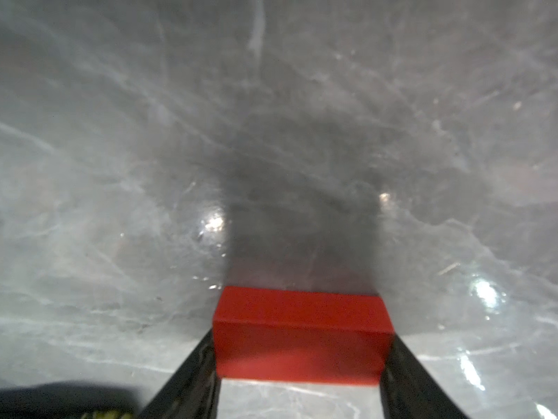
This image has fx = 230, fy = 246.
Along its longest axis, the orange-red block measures 6.0 cm.
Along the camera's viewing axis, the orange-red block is 7.9 cm out.
